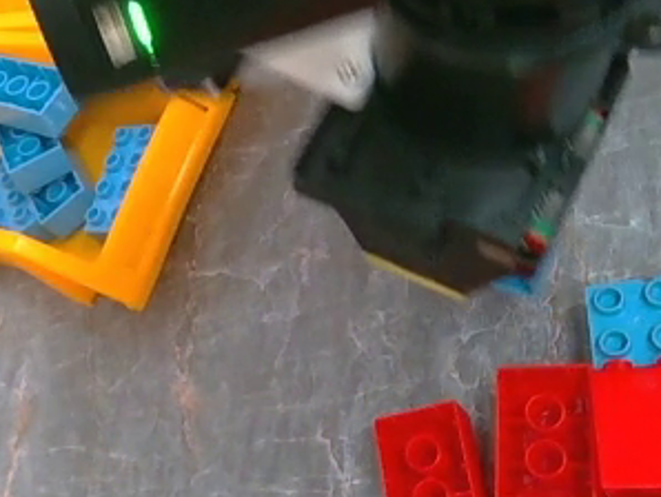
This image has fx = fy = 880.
1. which is deeper the surface at 302,455 or the surface at 9,163
the surface at 9,163
2. Okay, the surface at 584,296 versus the surface at 557,9: which one's closer to the camera?
the surface at 557,9
3. need distance the surface at 9,163 to the surface at 302,455
Roughly is fine.
24 centimeters
4. Please verify whether the lens is less than 30 centimeters from the surface at 151,409. Write 1 for yes and 0 for no.
0
5. So how far away from us is the surface at 234,389 in this picture? Roughly is fine.
39 centimeters
6. For this image, determine the depth of the surface at 191,382. Roughly is fine.
40 centimeters
